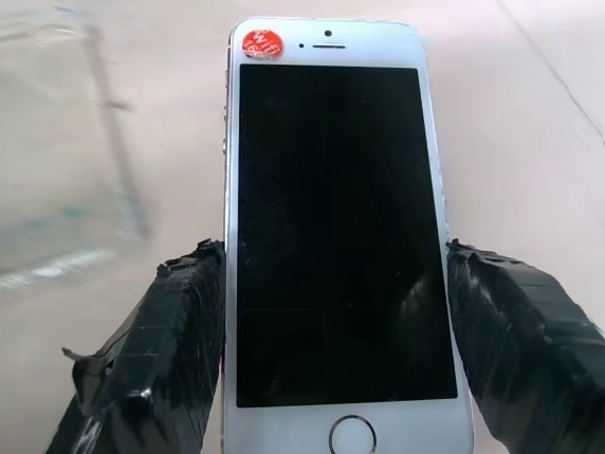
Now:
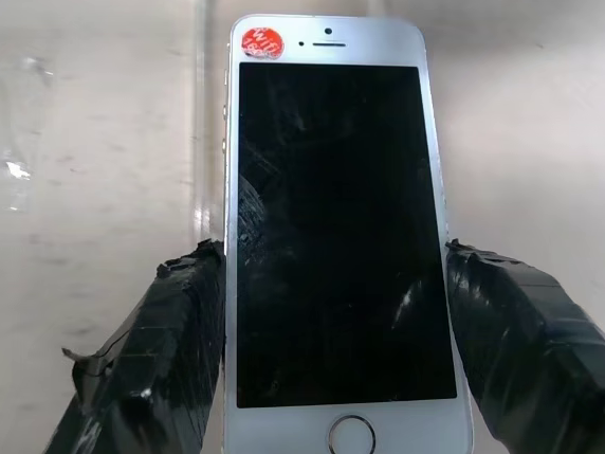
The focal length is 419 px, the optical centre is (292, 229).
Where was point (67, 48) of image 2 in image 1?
out of view
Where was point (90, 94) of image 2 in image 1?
out of view
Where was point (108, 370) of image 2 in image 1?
on the gripper
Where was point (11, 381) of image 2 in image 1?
out of view
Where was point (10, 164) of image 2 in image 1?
out of view
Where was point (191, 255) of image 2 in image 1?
on the gripper
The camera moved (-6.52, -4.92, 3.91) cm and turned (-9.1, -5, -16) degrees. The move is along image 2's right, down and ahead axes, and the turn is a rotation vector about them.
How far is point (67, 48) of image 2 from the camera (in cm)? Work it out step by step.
Same point in image 1: out of view, so can't triangulate
Depth ≈ 12.1 cm
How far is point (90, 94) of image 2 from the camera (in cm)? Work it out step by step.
Same point in image 1: out of view, so can't triangulate
Depth ≈ 11.9 cm
